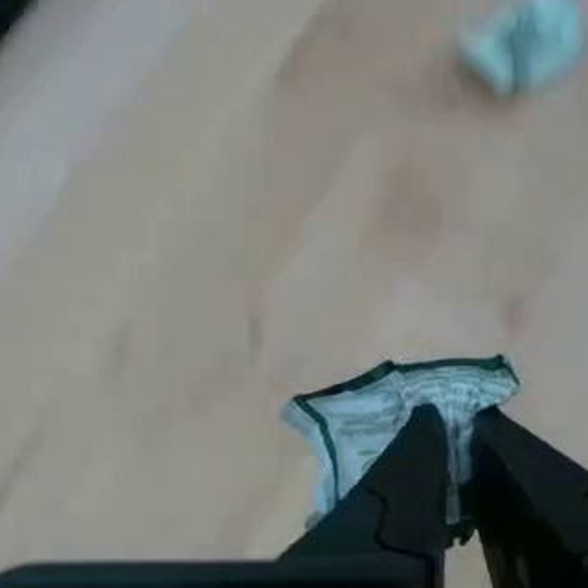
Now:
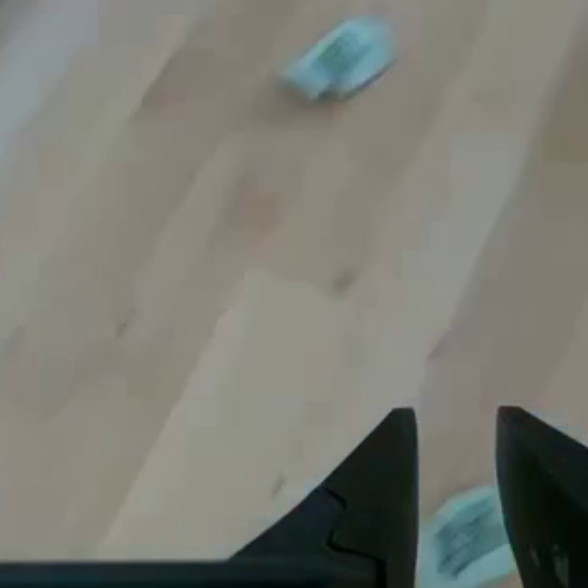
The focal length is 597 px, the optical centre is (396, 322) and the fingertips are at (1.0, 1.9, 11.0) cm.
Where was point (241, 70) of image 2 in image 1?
[398, 44]
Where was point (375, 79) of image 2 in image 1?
[562, 69]
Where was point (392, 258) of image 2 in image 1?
[572, 285]
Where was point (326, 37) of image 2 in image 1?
[504, 11]
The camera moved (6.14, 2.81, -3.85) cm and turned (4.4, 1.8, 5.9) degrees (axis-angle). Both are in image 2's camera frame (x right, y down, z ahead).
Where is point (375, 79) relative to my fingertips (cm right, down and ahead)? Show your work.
Same point in image 1: (562, 69)
Lens distortion: small
Without the rotation = (562, 69) rotated by (-4.4, -1.8, -5.9) degrees = (514, 109)
Disparity in x = 514 - 375 = 139 px
Pixels from centre = 514 - 396 = 118 px
Depth = (focal length * move right - pixels from centre * move ahead) / disparity = (597 * 6.14 - 118 * (-3.85)) / 139 = (3665.58 - (-454.3)) / 139 = 4119.88 / 139 = 29.6 cm
Right of the camera = (x - centre x) * depth / focal length = (375 - 396) * 29.6 / 597 = -1.0 cm
Down from the camera = (y - centre y) * depth / focal length = (79 - 322) * 29.6 / 597 = -12.0 cm
Offset = (right, down, depth) - fingertips = (-1.0, -12.0, 29.6) - (1.0, 1.9, 11.0) = (-2.0, -13.9, 18.6) cm
Between the fingers? no
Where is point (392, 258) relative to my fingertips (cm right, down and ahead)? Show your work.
Same point in image 1: (572, 285)
Lens distortion: small
Without the rotation = (572, 285) rotated by (-4.4, -1.8, -5.9) degrees = (549, 314)
Disparity in x = 549 - 392 = 157 px
Pixels from centre = 549 - 396 = 153 px
Depth = (focal length * move right - pixels from centre * move ahead) / disparity = (597 * 6.14 - 153 * (-3.85)) / 157 = (3665.58 - (-589.05)) / 157 = 4254.63 / 157 = 27.1 cm
Right of the camera = (x - centre x) * depth / focal length = (392 - 396) * 27.1 / 597 = -0.2 cm
Down from the camera = (y - centre y) * depth / focal length = (258 - 322) * 27.1 / 597 = -2.9 cm
Offset = (right, down, depth) - fingertips = (-0.2, -2.9, 27.1) - (1.0, 1.9, 11.0) = (-1.2, -4.8, 16.1) cm
Between the fingers? no
